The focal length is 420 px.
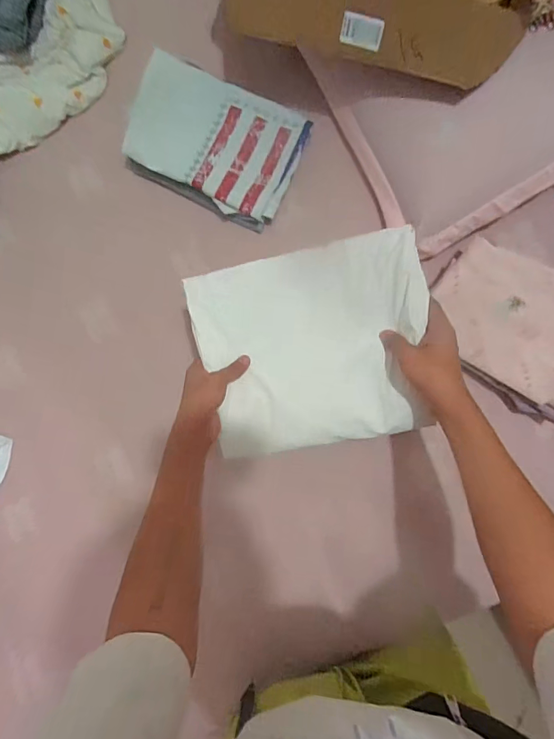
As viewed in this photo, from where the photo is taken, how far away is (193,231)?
2.271 ft

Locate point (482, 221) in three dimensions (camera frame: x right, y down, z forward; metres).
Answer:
(0.287, -0.207, 0.592)

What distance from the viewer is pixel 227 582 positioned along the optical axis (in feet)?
2.096

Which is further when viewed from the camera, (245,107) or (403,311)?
(245,107)

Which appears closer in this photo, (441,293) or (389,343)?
(389,343)

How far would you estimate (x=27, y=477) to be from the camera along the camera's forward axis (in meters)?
0.729

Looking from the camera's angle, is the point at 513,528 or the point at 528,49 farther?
the point at 528,49

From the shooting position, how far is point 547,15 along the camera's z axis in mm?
535

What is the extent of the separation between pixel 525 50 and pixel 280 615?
88.4cm

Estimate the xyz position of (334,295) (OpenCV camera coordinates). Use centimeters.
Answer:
(7.3, -9.3, 53.7)

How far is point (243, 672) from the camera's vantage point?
608mm

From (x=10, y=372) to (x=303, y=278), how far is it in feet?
1.784

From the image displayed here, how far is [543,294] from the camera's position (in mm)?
565

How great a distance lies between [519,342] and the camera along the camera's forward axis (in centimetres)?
56.6

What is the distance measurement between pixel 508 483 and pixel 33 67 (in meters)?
0.909

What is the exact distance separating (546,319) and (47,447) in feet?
2.613

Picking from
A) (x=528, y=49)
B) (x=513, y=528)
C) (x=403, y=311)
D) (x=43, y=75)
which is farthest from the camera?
(x=43, y=75)

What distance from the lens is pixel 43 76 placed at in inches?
27.52

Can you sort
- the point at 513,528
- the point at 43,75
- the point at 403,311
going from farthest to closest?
the point at 43,75
the point at 403,311
the point at 513,528

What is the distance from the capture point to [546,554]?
349mm

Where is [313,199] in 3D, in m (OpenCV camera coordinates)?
(0.063, -0.291, 0.727)

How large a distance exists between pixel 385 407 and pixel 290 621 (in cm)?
36.7

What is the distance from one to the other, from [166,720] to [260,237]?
24.86 inches
